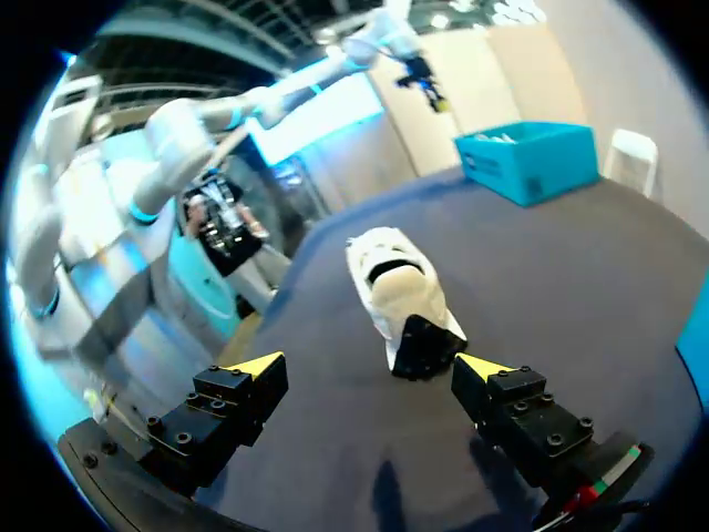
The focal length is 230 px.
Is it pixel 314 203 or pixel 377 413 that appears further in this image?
pixel 314 203

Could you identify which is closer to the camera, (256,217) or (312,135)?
(312,135)

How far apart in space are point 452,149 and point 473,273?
2.048m

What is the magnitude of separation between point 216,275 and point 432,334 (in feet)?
8.699

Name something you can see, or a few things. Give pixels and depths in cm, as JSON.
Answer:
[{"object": "shoe", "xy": [404, 293], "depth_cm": 19.8}]

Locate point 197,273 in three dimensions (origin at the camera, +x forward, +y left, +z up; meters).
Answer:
(1.965, 1.812, -0.007)

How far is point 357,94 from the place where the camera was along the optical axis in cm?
144.7

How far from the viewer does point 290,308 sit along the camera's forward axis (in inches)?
19.21

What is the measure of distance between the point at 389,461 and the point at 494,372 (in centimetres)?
16.6

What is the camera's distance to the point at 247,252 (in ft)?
4.255

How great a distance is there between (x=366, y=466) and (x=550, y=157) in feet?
1.976

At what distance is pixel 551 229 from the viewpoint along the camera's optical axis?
31.5 cm

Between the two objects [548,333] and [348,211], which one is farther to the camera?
[348,211]

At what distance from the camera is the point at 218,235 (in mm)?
1168

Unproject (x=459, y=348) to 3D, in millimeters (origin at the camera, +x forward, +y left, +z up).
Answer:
(229, -96, -82)

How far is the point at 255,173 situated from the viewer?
83.57 inches

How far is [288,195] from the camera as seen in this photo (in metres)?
2.232

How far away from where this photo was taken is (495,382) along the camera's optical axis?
0.067 meters
